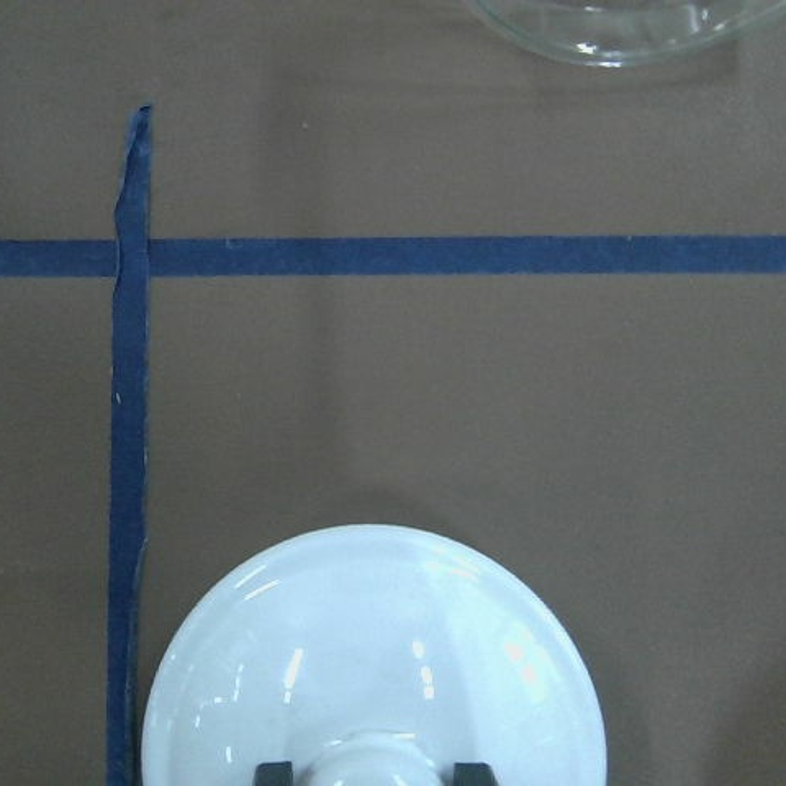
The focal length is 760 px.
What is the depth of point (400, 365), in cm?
19.2
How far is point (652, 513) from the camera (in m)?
0.189
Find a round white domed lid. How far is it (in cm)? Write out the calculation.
Position in the image: (374, 645)
Edge pixels: (166, 655), (578, 655)
Apparent size = 578 − 166 = 412 px
Real size ≈ 9.8 cm
Depth = focal length × real size ÷ apparent size = 760 × 9.8 ÷ 412 = 18.1 cm
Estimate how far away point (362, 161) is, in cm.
19.4
